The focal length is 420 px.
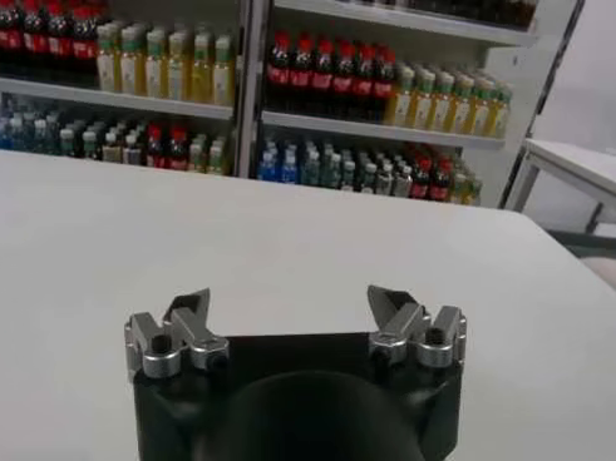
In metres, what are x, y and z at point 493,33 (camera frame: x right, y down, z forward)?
(0.608, -0.647, 1.374)

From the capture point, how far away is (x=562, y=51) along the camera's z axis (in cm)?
130.8

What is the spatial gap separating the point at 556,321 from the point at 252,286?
1.075 feet

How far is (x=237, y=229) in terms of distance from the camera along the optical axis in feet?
1.691

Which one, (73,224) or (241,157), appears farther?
(241,157)

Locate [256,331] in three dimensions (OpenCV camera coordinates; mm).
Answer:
(-46, 89, 365)

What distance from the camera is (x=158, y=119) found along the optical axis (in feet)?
5.208

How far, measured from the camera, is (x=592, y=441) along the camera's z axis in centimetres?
31.7

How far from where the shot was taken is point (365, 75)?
1406 mm

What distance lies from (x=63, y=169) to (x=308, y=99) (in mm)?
981

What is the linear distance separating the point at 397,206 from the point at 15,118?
1.358 meters

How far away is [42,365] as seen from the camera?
29.7 centimetres

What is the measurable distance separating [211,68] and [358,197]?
0.921 metres

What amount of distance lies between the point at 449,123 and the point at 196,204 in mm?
1194

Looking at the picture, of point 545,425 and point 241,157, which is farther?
point 241,157

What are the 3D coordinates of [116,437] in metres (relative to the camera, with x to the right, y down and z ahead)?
(-0.122, 0.132, 0.258)

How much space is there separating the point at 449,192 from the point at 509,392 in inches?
52.68

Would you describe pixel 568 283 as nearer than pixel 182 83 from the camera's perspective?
Yes

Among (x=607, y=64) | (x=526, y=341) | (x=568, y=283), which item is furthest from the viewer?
(x=607, y=64)

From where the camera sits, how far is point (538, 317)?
0.452 m

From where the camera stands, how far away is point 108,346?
1.056 feet

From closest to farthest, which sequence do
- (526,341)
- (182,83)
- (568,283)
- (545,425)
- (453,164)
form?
(545,425) → (526,341) → (568,283) → (182,83) → (453,164)

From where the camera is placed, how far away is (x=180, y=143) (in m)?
1.437
